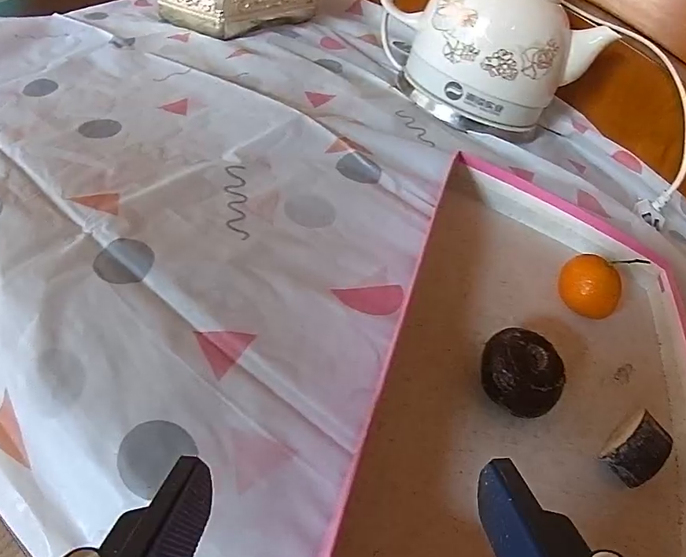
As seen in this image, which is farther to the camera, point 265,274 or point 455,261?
point 455,261

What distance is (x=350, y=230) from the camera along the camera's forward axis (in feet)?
0.905

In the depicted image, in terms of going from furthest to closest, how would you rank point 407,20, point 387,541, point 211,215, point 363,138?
point 407,20 → point 363,138 → point 211,215 → point 387,541

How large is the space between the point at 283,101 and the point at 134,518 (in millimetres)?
352

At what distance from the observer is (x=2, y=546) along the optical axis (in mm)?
142

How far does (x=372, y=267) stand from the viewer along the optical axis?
25.8cm

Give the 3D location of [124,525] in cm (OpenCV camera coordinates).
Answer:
(-4.3, 4.6, 7.8)

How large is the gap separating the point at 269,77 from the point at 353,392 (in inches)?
12.31

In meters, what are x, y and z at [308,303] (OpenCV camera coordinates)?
(-0.016, 0.012, 0.227)

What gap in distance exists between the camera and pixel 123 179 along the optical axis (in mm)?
259

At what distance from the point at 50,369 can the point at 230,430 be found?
3.20 inches

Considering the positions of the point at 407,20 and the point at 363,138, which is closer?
the point at 363,138

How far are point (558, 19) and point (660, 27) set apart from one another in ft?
0.499

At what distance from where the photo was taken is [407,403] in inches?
7.75

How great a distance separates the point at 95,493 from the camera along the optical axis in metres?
0.148

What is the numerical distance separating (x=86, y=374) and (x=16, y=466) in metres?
0.052

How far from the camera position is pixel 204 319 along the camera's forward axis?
203 mm

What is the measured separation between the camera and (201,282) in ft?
0.715

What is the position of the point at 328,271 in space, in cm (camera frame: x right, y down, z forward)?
(-0.7, -0.3, 24.7)

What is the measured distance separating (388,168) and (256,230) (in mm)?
116

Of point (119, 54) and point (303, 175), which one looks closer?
point (303, 175)

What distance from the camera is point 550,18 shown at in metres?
0.362

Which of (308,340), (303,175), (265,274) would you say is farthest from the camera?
(303,175)
